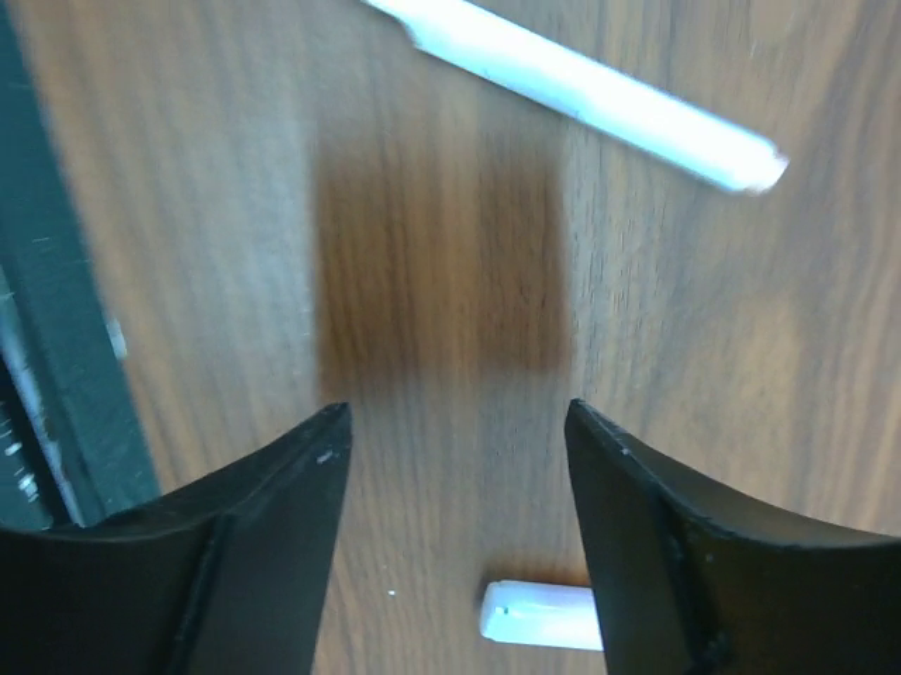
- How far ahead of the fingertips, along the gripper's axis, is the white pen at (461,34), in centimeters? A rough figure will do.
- about 5 centimeters
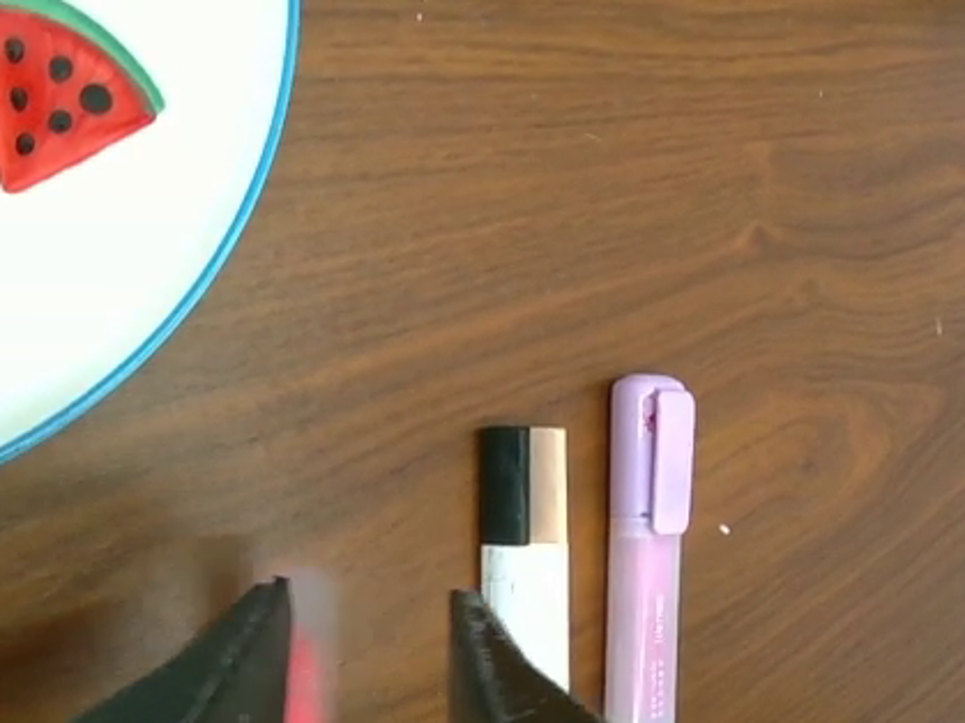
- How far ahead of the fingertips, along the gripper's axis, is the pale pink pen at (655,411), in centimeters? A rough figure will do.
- about 10 centimeters
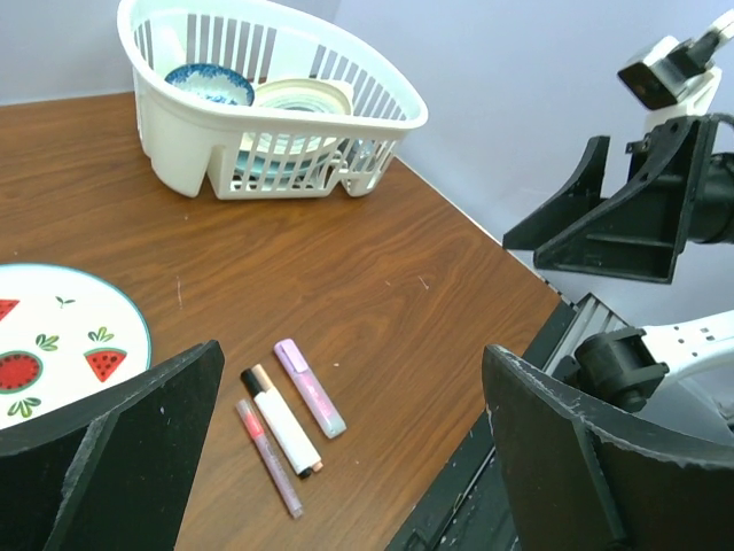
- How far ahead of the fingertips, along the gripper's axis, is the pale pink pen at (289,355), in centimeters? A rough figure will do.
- about 18 centimeters
